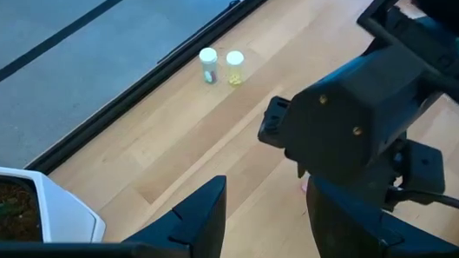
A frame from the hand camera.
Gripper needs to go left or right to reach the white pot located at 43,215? left
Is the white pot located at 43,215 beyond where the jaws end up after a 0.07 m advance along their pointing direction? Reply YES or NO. YES
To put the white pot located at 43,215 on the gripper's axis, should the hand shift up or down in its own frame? down
